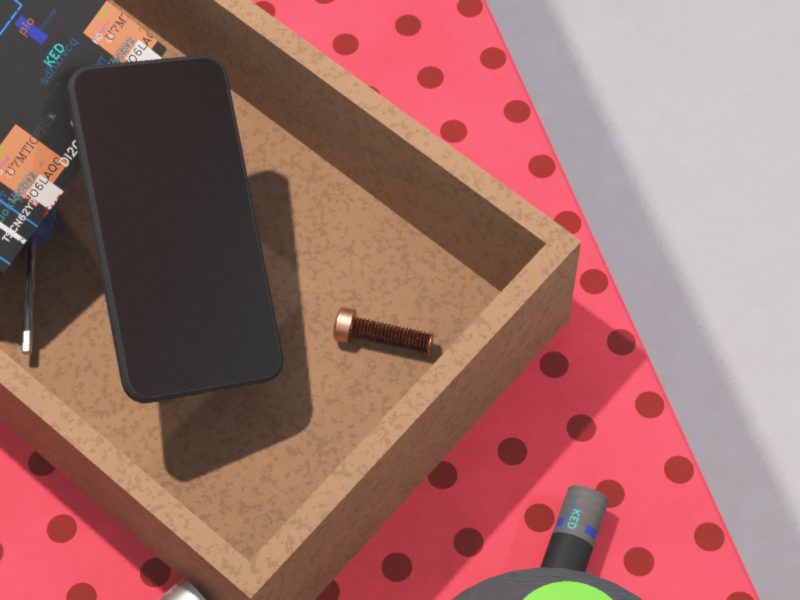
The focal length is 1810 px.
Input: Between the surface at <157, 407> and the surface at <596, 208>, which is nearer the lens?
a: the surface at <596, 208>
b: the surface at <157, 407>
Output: b: the surface at <157, 407>
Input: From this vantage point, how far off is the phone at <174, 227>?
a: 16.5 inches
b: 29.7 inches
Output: b: 29.7 inches
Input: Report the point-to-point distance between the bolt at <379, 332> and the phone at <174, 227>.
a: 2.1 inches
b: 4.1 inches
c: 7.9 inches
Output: b: 4.1 inches
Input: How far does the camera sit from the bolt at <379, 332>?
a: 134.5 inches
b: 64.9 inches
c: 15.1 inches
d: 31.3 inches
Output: d: 31.3 inches
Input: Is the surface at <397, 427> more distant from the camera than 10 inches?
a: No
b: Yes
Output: b: Yes
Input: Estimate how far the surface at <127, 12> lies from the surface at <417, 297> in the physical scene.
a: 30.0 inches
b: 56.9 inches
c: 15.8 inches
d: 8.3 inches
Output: d: 8.3 inches
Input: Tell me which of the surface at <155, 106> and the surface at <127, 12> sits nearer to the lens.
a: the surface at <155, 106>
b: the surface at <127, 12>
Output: a: the surface at <155, 106>
